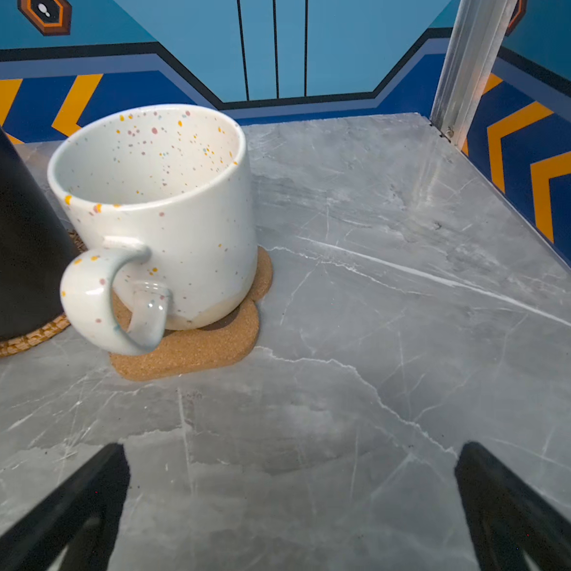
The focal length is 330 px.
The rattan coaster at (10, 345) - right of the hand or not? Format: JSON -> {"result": false}
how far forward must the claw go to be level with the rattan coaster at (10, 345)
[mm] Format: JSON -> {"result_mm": 99}
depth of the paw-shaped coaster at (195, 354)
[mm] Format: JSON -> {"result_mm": 193}
